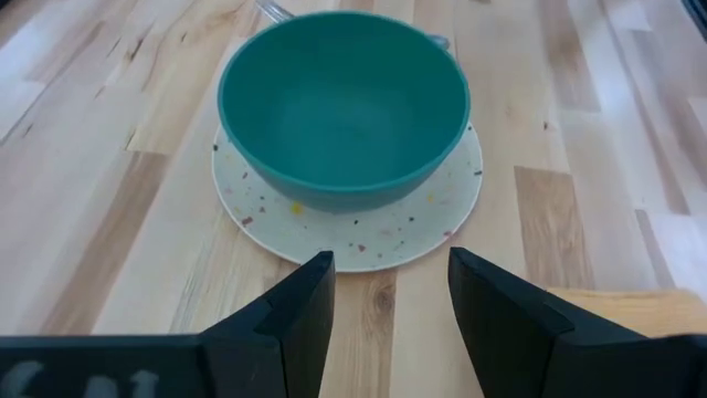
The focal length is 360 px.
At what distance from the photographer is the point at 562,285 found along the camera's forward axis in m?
0.23

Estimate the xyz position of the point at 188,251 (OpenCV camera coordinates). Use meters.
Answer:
(-0.110, 0.032, 0.232)

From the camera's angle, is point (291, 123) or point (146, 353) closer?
point (146, 353)

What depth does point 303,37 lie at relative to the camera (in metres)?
0.25

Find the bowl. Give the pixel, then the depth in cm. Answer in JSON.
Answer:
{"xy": [343, 105], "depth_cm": 28.1}

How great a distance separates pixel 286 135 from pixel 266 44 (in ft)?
0.20

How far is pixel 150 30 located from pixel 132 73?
0.203 ft

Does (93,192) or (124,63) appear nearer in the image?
(93,192)

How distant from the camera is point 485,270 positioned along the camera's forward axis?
0.293 ft

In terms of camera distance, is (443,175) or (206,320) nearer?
(206,320)

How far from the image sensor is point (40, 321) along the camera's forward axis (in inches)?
8.07

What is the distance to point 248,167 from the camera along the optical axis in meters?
0.26

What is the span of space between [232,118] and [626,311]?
243mm

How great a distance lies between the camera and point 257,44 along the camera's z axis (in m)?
0.23

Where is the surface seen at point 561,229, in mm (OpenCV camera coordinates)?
(148, 19, 257)

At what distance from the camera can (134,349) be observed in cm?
3.5

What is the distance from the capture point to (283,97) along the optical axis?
0.856ft

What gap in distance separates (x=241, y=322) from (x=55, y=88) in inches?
13.75
